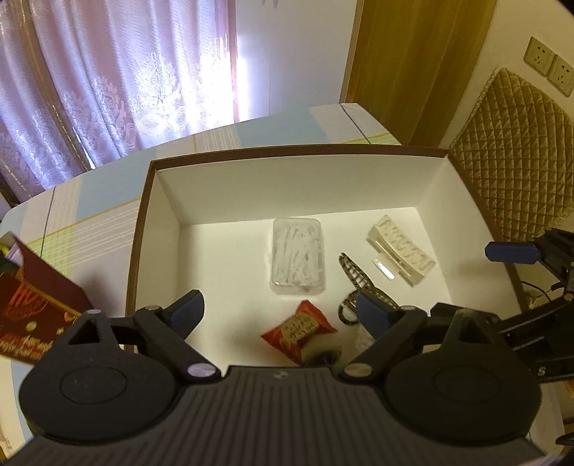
sensor-to-spot at <220, 382> distance: 2 inches
range to the spot at <490, 230>: 9 inches
more remote of the spot at <431, 232> and the spot at <362, 83>: The spot at <362, 83>
the spot at <150, 178> camera range: 9 inches
